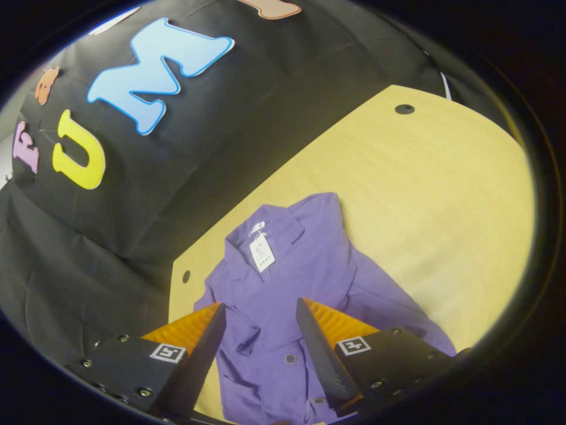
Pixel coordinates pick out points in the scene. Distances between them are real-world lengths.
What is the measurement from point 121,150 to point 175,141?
172 millimetres

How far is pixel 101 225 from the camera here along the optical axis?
1.742 feet

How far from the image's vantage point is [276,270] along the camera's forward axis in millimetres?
329

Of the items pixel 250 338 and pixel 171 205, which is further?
pixel 171 205

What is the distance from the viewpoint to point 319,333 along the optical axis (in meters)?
0.088

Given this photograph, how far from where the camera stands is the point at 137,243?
0.648 m

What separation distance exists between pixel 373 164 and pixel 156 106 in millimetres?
506

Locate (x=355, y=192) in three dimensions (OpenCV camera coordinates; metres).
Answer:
(0.137, -0.044, 0.346)

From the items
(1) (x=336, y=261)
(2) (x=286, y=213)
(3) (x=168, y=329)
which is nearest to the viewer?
(3) (x=168, y=329)

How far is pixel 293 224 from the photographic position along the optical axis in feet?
1.191

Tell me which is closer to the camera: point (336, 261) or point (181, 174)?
point (336, 261)

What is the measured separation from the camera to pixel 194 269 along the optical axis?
1.869 ft

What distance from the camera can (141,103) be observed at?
30.8 centimetres

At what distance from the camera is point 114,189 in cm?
45.3

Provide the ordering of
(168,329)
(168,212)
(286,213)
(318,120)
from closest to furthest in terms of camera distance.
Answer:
(168,329)
(286,213)
(318,120)
(168,212)

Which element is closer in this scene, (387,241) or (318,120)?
(387,241)

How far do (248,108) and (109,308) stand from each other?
1.189 metres

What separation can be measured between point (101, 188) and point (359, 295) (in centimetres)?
75.7

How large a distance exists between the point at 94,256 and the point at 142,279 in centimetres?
32.7

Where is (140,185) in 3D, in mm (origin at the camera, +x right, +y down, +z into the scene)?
(-428, -108, 474)

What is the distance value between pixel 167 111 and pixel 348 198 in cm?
45.9

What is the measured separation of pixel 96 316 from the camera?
0.488 m

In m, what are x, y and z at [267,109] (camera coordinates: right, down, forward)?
(-0.024, -0.290, 0.421)
